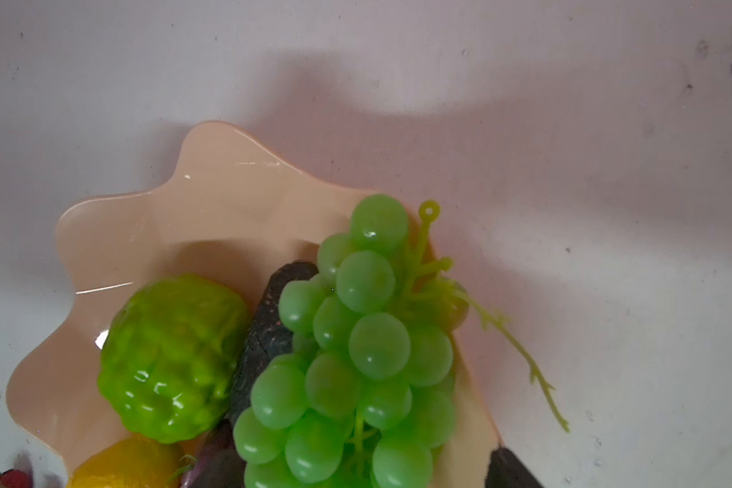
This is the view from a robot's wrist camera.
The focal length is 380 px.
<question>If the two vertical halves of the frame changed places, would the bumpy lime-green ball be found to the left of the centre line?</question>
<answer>no</answer>
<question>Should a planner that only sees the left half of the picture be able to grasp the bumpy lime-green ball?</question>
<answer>yes</answer>
